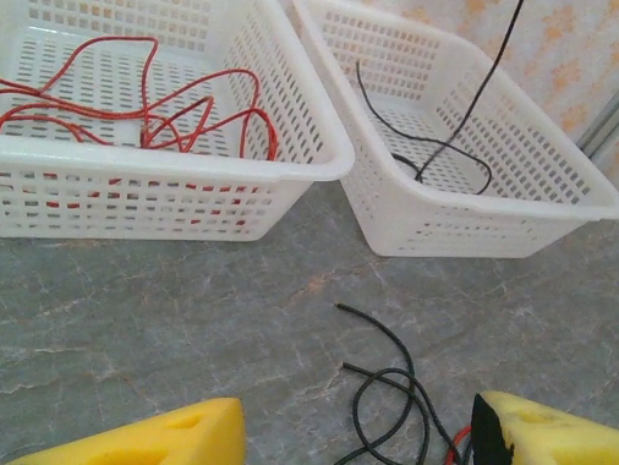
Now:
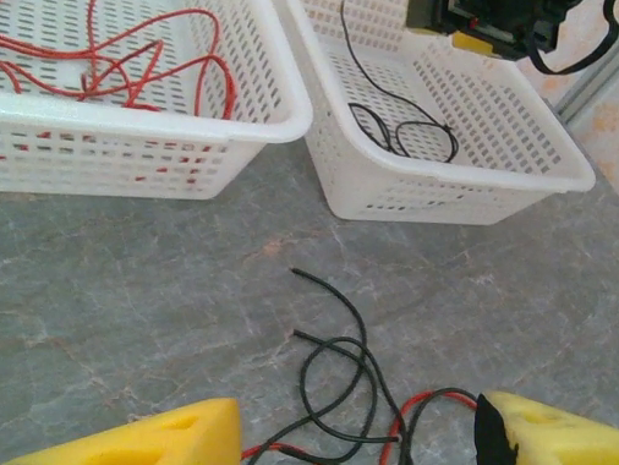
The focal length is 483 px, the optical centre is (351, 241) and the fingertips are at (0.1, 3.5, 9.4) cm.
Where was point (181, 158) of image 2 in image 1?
[231, 200]
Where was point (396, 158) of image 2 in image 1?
[433, 191]
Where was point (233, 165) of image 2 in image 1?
[279, 206]
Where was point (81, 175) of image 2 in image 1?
[140, 220]
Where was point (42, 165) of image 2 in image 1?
[104, 212]
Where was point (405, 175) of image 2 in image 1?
[441, 207]
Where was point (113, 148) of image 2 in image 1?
[167, 193]
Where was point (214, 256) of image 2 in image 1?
[263, 293]
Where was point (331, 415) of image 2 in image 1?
[386, 446]
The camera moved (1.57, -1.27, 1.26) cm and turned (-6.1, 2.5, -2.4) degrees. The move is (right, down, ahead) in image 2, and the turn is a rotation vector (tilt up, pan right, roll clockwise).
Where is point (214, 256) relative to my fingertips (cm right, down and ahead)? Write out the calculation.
Same point in image 1: (263, 293)
Lens distortion: small
Corrected for the turn = (263, 293) rotated by (6.1, -2.5, 2.4) degrees = (241, 237)
Disparity in x = 241 - 214 = 27 px
Pixels from centre = 241 - 351 = -110 px
Depth = (focal length × move right - pixels from centre × move ahead) / disparity = (483 × 1.57 - (-110) × 1.26) / 27 = (758.31 - (-138.6)) / 27 = 896.91 / 27 = 33.2 cm
Right of the camera = (x - centre x) × depth / focal length = (214 - 351) × 33.2 / 483 = -9.4 cm
Down from the camera = (y - centre y) × depth / focal length = (256 - 241) × 33.2 / 483 = 1.0 cm
From the fingertips = (right, down, depth) - fingertips = (-9.4, 1.0, 33.2) - (0.1, 3.5, 9.4) = (-9.5, -2.5, 23.8) cm
Between the fingers? no
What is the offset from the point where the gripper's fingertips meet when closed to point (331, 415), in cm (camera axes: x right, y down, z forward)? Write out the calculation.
Same point in image 1: (386, 446)
Lens distortion: small
Corrected for the turn = (386, 446) rotated by (6.1, -2.5, 2.4) degrees = (357, 388)
Disparity in y = 388 - 415 = -27 px
Pixels from centre = 388 - 241 = 147 px
Depth = (focal length × move down - pixels from centre × move ahead) / disparity = (483 × (-1.27) - 147 × 1.26) / (-27) = (-613.41 - 185.22) / (-27) = -798.63 / (-27) = 29.6 cm
Right of the camera = (x - centre x) × depth / focal length = (331 - 351) × 29.6 / 483 = -1.2 cm
Down from the camera = (y - centre y) × depth / focal length = (415 - 241) × 29.6 / 483 = 10.7 cm
From the fingertips = (right, down, depth) - fingertips = (-1.2, 10.7, 29.6) - (0.1, 3.5, 9.4) = (-1.3, 7.2, 20.2) cm
Between the fingers? no
